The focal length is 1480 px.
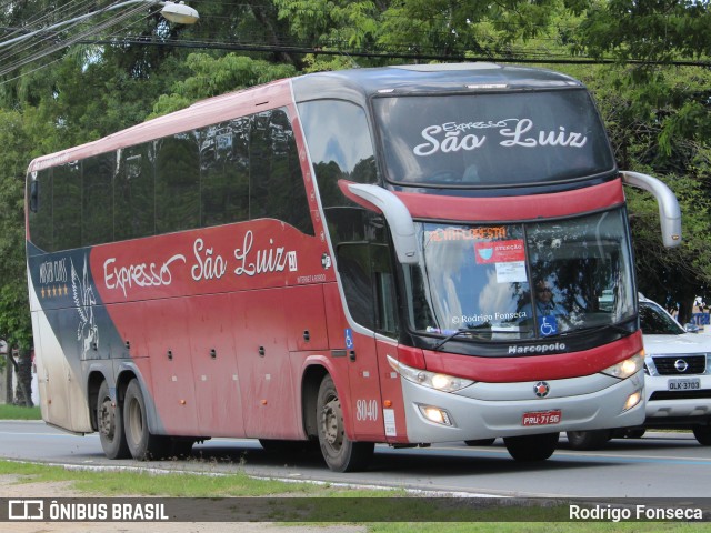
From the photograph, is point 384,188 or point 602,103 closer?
point 384,188

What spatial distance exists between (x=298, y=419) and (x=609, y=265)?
417 cm

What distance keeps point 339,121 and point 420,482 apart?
414 cm

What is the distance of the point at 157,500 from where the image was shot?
523 inches

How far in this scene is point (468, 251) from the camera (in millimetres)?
14930

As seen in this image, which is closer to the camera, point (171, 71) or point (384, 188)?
point (384, 188)

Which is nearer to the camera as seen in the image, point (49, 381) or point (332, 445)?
point (332, 445)

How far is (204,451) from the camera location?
2458 centimetres

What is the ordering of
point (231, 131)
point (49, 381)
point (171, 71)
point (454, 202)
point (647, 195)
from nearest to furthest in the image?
point (454, 202)
point (231, 131)
point (49, 381)
point (647, 195)
point (171, 71)

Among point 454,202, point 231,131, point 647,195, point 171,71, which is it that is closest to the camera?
point 454,202

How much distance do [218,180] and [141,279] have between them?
9.39ft

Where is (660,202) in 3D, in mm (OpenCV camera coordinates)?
(3190, -668, 15531)

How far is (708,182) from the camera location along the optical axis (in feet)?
103

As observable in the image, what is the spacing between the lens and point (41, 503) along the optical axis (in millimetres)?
13789

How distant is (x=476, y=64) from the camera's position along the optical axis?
16766 mm

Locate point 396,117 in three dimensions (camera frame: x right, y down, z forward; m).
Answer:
(0.42, -1.55, 15.45)

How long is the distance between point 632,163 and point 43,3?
2244cm

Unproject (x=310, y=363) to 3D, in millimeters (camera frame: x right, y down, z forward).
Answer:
(-510, 1103, 16844)

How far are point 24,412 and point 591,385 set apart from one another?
36.8 m

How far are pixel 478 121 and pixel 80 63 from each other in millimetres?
29685

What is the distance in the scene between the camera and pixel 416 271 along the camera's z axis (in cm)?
1488

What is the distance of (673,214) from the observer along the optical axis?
1550 centimetres

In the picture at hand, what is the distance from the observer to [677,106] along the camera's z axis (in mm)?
21578
